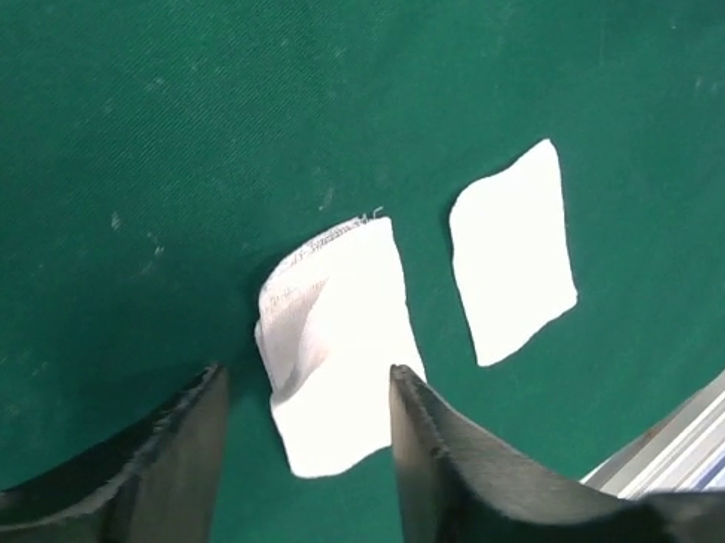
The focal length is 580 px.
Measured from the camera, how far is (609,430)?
27.9cm

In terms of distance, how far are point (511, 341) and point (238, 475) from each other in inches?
4.24

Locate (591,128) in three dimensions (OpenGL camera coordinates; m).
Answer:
(0.078, 0.049, -0.201)

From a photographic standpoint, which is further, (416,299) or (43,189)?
(416,299)

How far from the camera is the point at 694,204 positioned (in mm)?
252

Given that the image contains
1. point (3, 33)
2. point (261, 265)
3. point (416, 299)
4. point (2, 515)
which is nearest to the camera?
point (2, 515)

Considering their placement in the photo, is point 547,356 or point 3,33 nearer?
point 3,33

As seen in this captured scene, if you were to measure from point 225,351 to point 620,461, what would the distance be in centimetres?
24.5

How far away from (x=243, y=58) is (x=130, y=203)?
0.041 m

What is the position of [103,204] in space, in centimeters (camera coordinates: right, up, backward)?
(-5.7, 1.5, -12.5)

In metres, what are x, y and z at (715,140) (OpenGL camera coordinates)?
(0.146, 0.054, -0.245)

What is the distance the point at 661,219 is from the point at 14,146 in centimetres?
23.2

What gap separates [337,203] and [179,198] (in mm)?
42

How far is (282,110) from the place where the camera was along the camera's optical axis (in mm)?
140

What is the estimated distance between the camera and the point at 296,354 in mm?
164

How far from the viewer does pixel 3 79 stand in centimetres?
10.8

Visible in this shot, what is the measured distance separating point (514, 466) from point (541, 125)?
13.3cm

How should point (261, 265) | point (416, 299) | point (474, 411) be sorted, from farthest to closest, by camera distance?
point (474, 411) > point (416, 299) > point (261, 265)

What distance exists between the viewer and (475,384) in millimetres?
214

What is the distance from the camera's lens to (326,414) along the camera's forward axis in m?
0.178

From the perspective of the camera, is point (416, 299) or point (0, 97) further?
point (416, 299)

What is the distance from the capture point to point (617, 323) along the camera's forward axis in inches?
9.87

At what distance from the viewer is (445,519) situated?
0.078m
